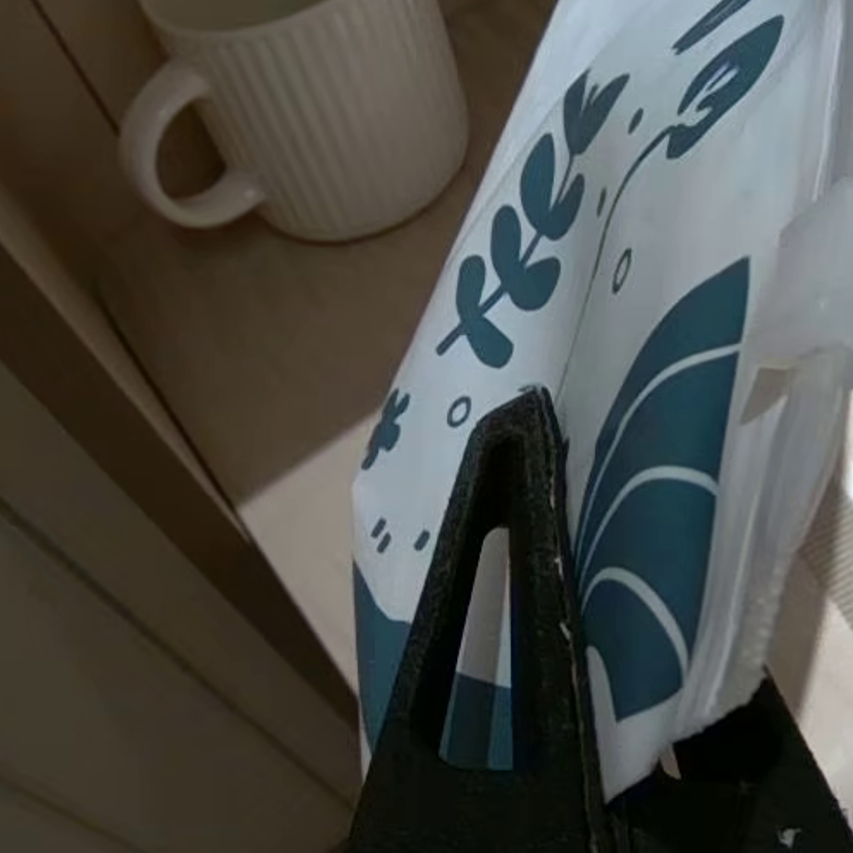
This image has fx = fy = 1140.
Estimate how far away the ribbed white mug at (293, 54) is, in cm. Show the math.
Real size ≈ 9.5 cm
Edge pixels: (167, 54), (453, 54)
Apparent size = 453 − 167 = 286 px
Distance = focal length × real size ÷ apparent size = 1140 × 9.5 ÷ 286 = 37.9 cm
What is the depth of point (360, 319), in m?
0.39
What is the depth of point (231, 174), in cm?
40.1
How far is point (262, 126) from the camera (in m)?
0.37
